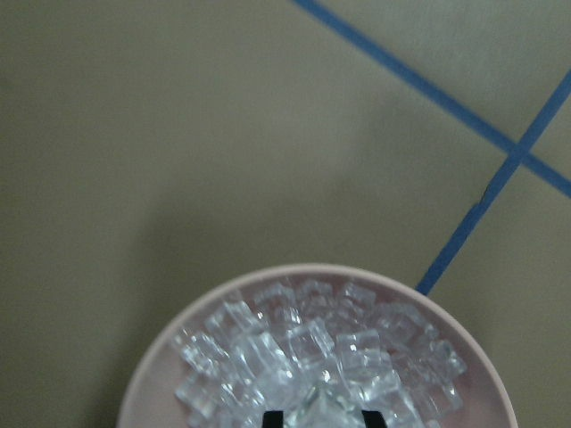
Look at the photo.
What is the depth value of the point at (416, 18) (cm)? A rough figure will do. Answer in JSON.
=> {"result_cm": 30}
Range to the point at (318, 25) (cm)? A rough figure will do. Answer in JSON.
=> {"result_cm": 30}
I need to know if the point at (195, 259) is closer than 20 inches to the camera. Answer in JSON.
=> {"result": true}
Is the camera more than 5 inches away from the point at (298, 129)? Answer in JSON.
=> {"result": true}
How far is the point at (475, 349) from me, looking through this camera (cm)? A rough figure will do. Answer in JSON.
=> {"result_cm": 20}
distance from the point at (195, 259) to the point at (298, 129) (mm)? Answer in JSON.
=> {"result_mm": 120}
